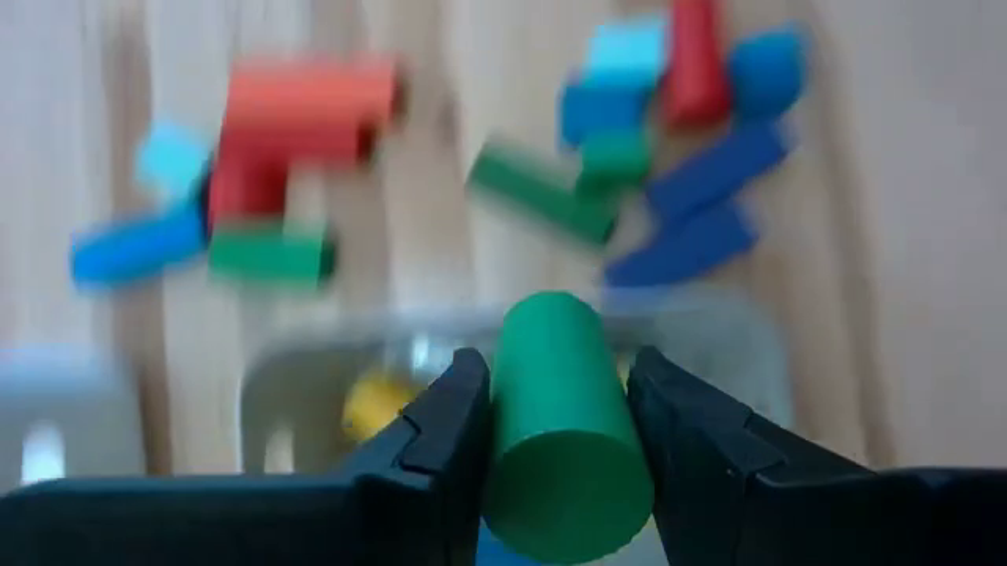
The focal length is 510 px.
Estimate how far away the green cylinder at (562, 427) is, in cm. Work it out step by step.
Physical span ~ 2.4 cm
Opposite edges: (494, 423), (636, 433)
Span in the image = sqrt((636 - 494)**2 + (433 - 423)**2) = 142 px
Distance = focal length * physical span / span in the image = 510 * 2.4 / 142 = 8.6 cm
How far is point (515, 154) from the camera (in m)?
0.268
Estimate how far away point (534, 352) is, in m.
0.102
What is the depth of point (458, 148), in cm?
27.1
